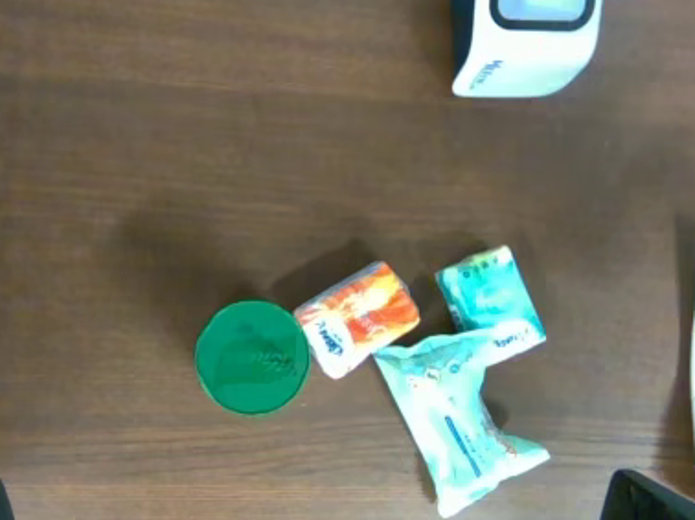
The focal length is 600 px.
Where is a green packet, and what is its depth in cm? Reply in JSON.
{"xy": [434, 372], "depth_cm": 40.0}
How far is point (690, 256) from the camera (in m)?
0.473
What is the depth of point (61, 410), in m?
0.405
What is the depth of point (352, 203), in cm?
43.8
